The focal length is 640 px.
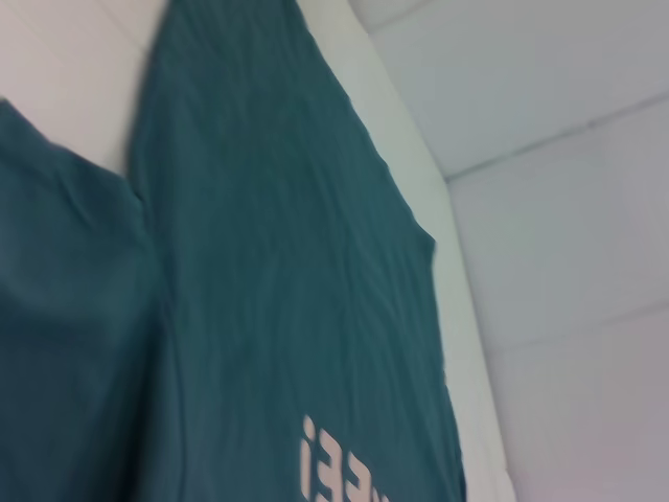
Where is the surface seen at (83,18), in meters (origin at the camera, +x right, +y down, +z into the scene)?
(-0.121, -0.118, 0.319)

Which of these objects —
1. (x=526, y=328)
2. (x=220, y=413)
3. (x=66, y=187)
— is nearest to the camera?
(x=66, y=187)

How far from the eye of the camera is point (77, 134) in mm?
286

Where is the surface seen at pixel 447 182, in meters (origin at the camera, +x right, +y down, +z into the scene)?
(0.235, -0.143, 1.246)

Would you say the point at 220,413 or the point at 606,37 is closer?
the point at 220,413

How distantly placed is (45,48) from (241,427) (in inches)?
7.82

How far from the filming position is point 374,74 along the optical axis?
0.954 metres

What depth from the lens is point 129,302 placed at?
26.8 cm

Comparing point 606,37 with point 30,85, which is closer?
point 30,85

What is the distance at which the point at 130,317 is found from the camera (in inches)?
10.36

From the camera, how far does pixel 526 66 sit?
1064mm

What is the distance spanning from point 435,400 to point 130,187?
1.469 ft

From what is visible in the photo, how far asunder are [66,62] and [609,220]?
0.953 metres

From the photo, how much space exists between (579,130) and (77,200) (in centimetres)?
107.9

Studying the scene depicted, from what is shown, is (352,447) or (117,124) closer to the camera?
(117,124)

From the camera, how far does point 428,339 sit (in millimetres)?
716

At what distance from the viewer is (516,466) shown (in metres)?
0.930

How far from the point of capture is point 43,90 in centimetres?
27.5

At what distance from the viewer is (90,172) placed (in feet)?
0.908

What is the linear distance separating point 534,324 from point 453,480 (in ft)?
1.553

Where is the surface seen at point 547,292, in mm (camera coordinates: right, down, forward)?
(357, 60, 1041)

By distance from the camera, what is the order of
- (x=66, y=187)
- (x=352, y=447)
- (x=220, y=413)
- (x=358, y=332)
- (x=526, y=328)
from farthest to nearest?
(x=526, y=328) > (x=358, y=332) > (x=352, y=447) > (x=220, y=413) > (x=66, y=187)

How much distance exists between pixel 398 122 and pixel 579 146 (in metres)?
0.368
